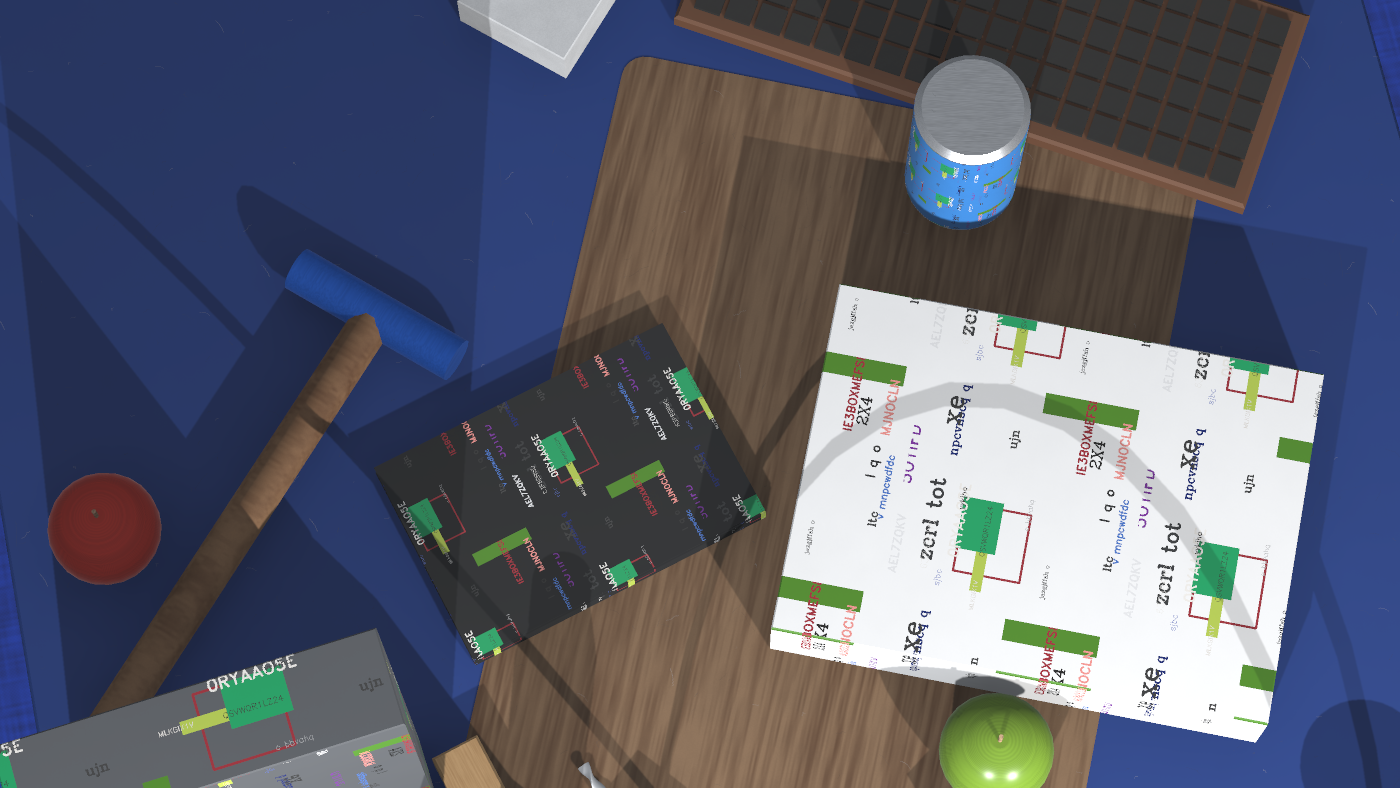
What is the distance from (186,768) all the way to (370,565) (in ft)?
1.112

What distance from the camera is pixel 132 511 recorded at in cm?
217.0

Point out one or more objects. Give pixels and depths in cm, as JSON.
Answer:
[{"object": "box", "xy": [1049, 513], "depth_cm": 216.7}, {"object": "can", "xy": [966, 142], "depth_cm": 215.7}]

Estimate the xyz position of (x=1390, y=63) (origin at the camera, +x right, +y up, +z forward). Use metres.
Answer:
(0.571, 0.273, 3.173)

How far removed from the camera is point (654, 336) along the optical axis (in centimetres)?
224.0

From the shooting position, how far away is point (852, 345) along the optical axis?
219.6cm

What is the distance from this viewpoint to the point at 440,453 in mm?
2221

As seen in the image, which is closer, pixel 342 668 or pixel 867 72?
pixel 342 668

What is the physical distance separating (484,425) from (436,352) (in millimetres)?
51

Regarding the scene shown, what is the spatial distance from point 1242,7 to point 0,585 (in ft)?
4.022

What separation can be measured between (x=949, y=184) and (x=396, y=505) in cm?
36.8

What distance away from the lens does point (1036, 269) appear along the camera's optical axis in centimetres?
226.4

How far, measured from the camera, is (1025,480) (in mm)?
2173

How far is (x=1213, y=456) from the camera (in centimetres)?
217.6

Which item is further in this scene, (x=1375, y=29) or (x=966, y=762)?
(x=1375, y=29)

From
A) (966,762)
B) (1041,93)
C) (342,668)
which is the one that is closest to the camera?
(342,668)

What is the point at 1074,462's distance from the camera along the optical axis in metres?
2.175

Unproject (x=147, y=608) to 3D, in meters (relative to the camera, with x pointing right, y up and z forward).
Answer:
(-0.318, -0.124, 2.209)
